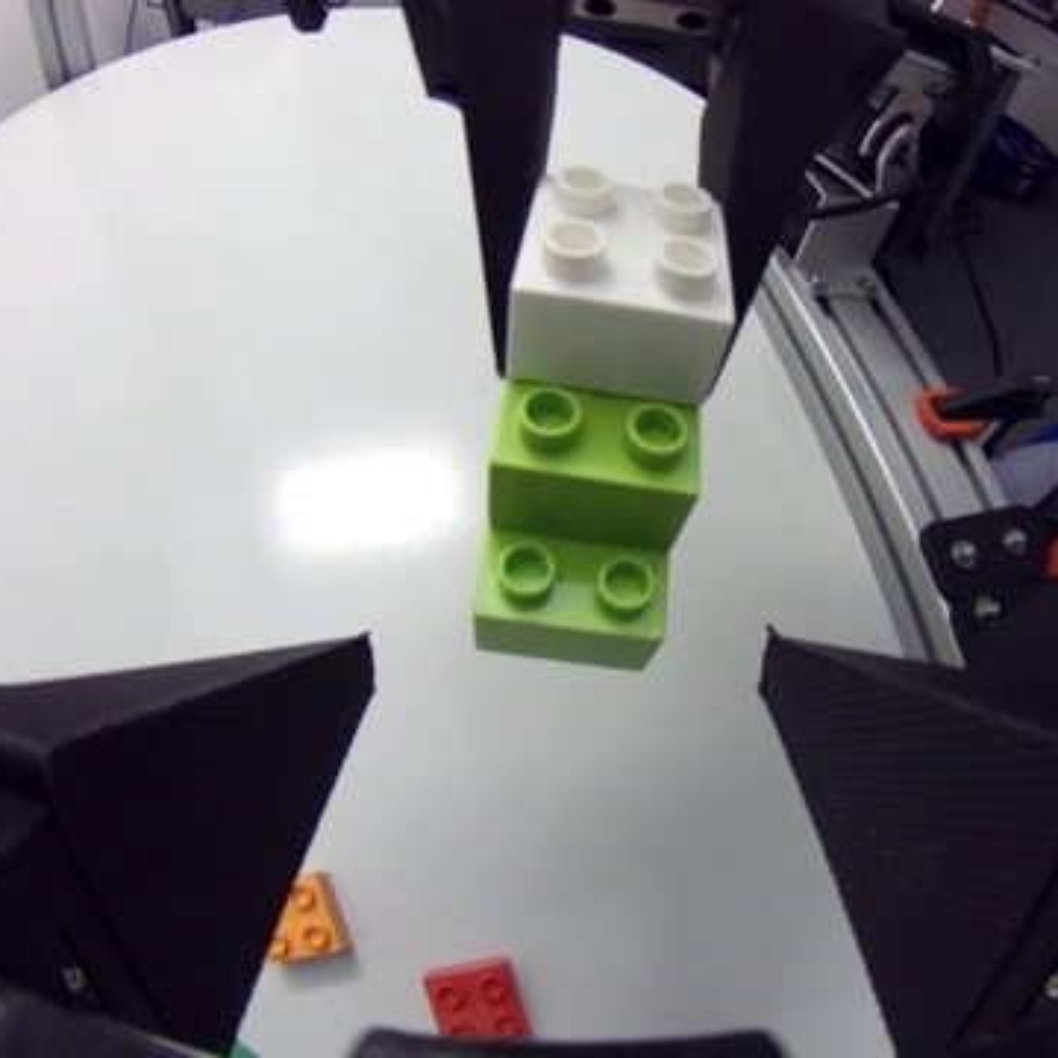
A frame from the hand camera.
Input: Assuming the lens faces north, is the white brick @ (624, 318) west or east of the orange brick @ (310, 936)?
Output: east
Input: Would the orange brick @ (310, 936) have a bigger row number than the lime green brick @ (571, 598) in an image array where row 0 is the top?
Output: yes
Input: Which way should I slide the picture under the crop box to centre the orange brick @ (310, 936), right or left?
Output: right
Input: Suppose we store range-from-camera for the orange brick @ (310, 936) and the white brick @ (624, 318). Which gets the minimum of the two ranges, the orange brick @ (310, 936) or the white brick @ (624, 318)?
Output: the white brick
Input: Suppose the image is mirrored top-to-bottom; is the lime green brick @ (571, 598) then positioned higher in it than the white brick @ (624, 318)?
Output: yes
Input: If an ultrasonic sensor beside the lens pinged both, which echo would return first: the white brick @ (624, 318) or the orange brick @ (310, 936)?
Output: the white brick
